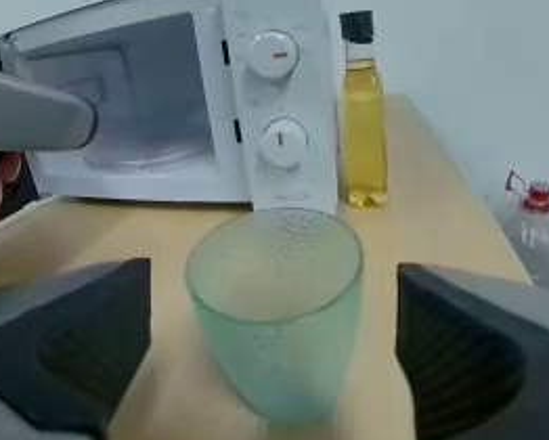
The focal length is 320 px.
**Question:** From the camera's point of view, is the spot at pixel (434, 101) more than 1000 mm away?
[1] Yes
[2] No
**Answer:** [2] No

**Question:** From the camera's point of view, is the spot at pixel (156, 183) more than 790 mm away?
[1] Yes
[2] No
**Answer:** [2] No

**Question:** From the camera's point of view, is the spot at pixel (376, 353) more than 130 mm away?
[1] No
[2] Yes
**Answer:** [2] Yes

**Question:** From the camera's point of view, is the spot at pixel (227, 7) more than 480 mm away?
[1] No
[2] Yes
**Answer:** [1] No

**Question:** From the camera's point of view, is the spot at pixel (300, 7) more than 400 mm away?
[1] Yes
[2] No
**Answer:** [2] No

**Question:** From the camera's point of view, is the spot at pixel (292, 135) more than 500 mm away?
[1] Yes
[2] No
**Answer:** [2] No

